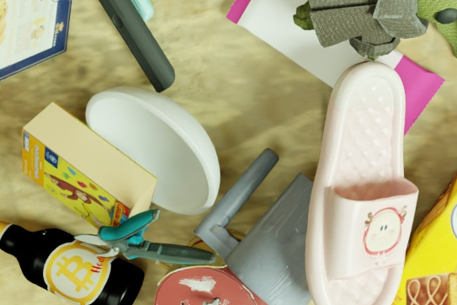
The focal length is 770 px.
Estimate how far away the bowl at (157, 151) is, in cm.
72.9
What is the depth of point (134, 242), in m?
0.709
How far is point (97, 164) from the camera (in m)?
0.729
